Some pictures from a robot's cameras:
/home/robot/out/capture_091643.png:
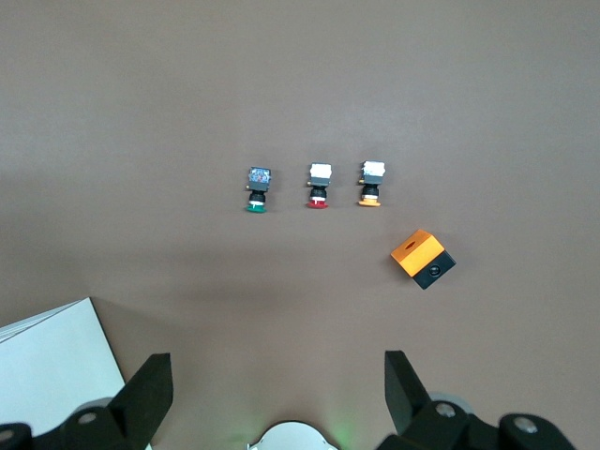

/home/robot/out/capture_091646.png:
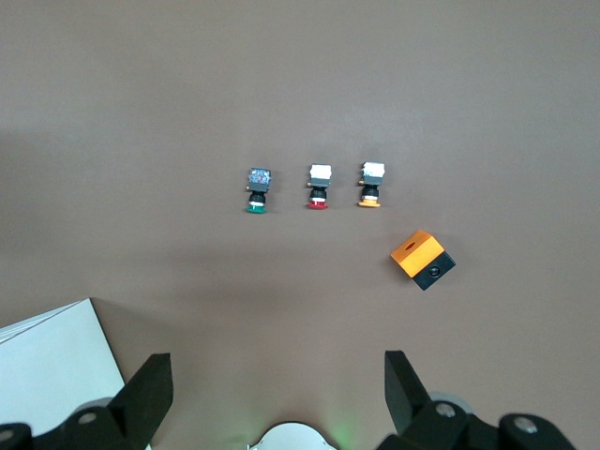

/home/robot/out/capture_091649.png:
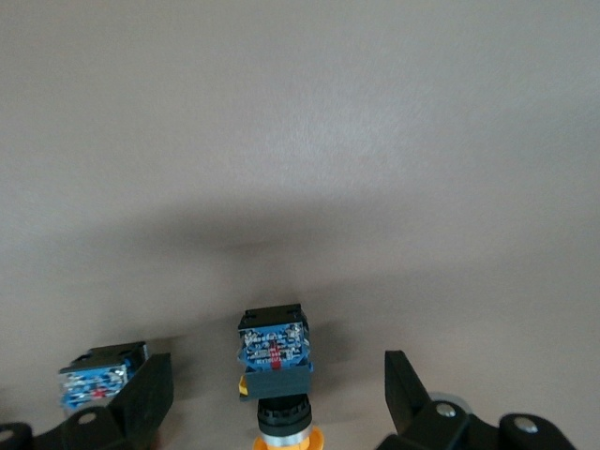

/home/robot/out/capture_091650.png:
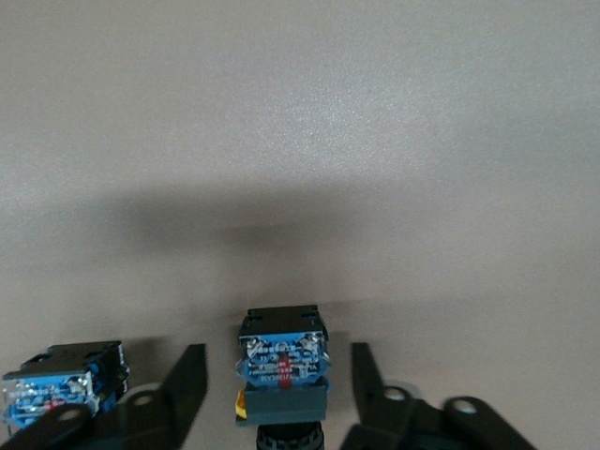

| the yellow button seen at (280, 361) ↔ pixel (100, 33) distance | 15.3 centimetres |
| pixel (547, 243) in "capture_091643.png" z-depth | 66.6 centimetres |
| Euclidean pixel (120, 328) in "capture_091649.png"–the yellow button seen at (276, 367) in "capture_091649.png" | 9.5 centimetres |
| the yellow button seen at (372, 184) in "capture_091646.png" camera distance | 63.9 centimetres |
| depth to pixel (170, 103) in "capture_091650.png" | 15.3 centimetres |
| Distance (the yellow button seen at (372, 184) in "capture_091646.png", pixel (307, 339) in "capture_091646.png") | 32.4 centimetres |
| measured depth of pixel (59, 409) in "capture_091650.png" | 10.3 centimetres |
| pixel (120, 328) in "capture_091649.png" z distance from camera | 20.8 centimetres |
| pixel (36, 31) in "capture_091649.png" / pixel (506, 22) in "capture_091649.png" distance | 24.7 centimetres |
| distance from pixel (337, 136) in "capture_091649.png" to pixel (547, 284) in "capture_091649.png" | 15.0 centimetres |
